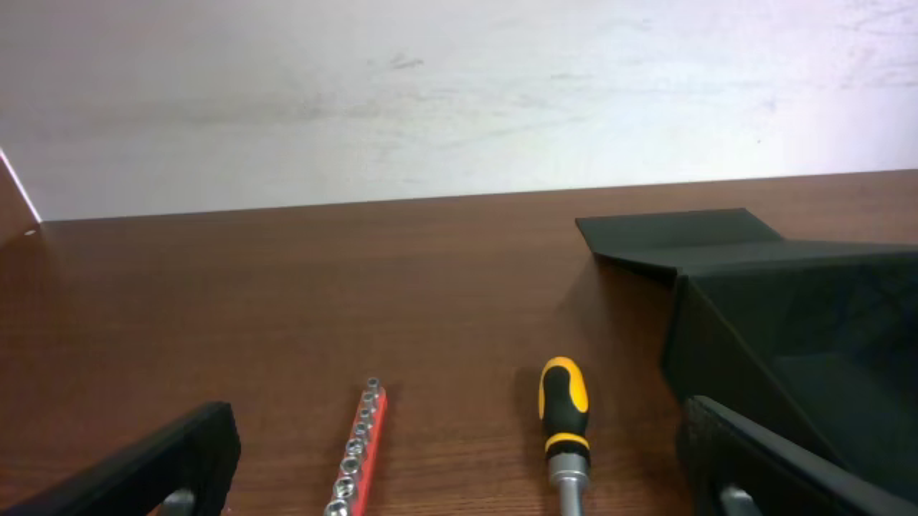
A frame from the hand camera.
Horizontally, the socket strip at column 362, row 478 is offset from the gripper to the left.
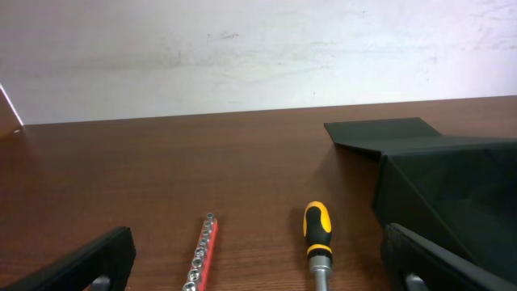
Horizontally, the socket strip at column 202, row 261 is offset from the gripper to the left.
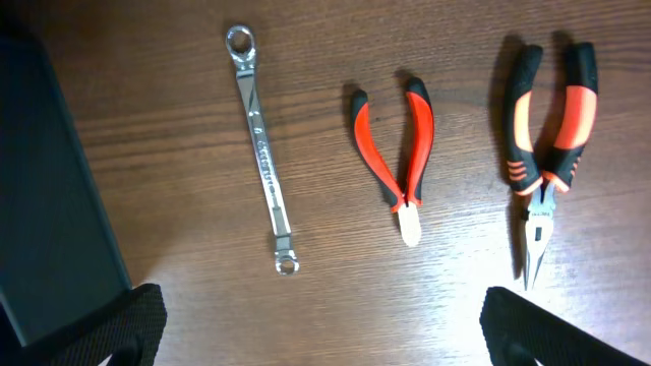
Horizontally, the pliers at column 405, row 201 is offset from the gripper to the right.
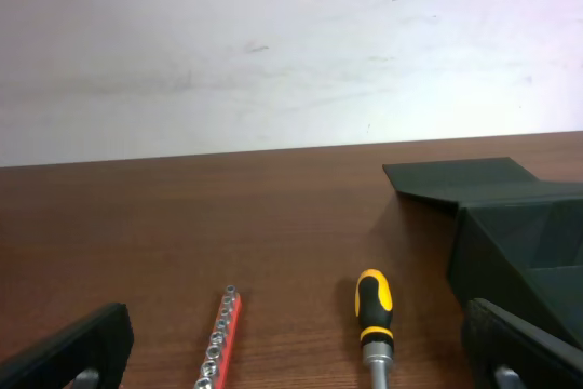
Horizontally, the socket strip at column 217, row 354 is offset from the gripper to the left.
